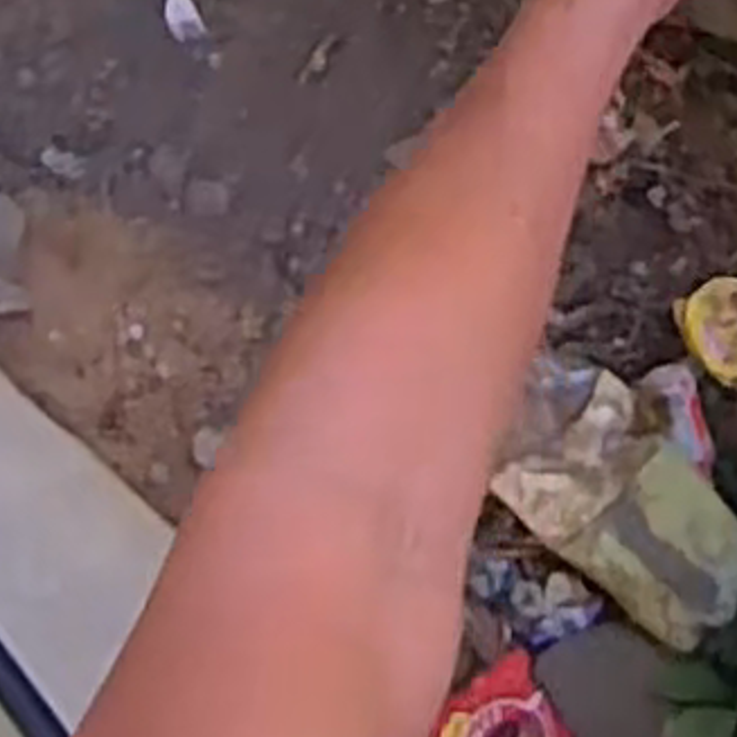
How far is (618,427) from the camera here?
118.8 centimetres

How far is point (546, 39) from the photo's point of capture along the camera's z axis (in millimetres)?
421

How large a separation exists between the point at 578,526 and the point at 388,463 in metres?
0.888

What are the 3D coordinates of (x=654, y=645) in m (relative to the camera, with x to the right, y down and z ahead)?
(0.216, 0.208, 1.229)

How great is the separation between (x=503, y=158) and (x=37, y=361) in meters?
0.930

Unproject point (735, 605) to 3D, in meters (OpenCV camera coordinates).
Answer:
(0.265, 0.170, 1.165)

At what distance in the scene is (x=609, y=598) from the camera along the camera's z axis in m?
1.223

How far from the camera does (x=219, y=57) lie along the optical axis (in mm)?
1214

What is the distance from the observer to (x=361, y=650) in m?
0.320

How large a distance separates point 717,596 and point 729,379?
0.156 m

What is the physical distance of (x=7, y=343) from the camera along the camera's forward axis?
1266 mm

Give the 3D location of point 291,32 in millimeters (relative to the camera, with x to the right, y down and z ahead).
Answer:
(-58, -251, 1196)

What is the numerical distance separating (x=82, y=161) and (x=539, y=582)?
1.552 ft

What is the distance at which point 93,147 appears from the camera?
48.71 inches

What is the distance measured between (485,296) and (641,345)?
0.864 metres

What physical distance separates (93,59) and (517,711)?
1.911 ft

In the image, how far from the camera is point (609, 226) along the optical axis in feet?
3.954

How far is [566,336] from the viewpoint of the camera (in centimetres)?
122.3
